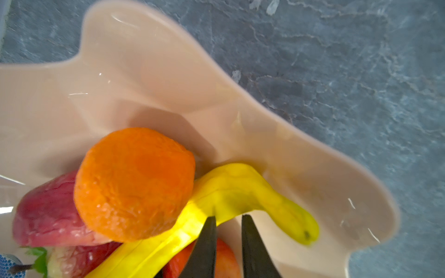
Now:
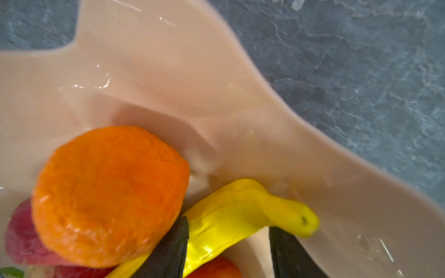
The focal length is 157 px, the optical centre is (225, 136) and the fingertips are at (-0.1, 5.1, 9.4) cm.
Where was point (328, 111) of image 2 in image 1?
[306, 103]
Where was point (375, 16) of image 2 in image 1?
[340, 16]
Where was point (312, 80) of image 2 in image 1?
[290, 76]
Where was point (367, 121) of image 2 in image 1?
[342, 110]
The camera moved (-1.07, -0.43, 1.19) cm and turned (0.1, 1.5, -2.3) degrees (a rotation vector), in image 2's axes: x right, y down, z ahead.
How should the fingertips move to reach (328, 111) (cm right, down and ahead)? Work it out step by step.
Same point in image 1: (306, 103)
Lens distortion: small
With the camera's turn undone = (306, 103) rotated by (-0.1, -1.5, 2.3) degrees = (302, 107)
Shift in x = 302 - 328 = -26 px
Pixels from centre = 302 - 225 = 77 px
Depth = (focal length * move right - pixels from centre * move ahead) / shift = (157 * (-1.07) - 77 * 1.19) / (-26) = (-167.99 - 91.63) / (-26) = -259.62 / (-26) = 10.0 cm
Right of the camera = (x - centre x) * depth / focal length = (328 - 225) * 10.0 / 157 = 6.6 cm
Down from the camera = (y - centre y) * depth / focal length = (111 - 136) * 10.0 / 157 = -1.6 cm
From the fingertips = (right, down, depth) - fingertips = (6.6, -1.6, 10.0) - (-0.1, 5.1, 9.4) = (6.7, -6.7, 0.6) cm
Between the fingers? no
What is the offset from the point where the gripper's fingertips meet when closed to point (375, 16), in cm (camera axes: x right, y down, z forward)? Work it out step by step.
Same point in image 1: (340, 16)
Lens distortion: small
With the camera's turn undone = (340, 16) rotated by (-0.1, -1.5, 2.3) degrees = (338, 23)
Shift in x = 338 - 375 = -37 px
Pixels from centre = 338 - 225 = 113 px
Depth = (focal length * move right - pixels from centre * move ahead) / shift = (157 * (-1.07) - 113 * 1.19) / (-37) = (-167.99 - 134.47) / (-37) = -302.46 / (-37) = 8.2 cm
Right of the camera: about 7.9 cm
Down from the camera: about -5.9 cm
From the fingertips = (right, down, depth) - fingertips = (7.9, -5.9, 8.2) - (-0.1, 5.1, 9.4) = (8.0, -11.0, -1.2) cm
Between the fingers? no
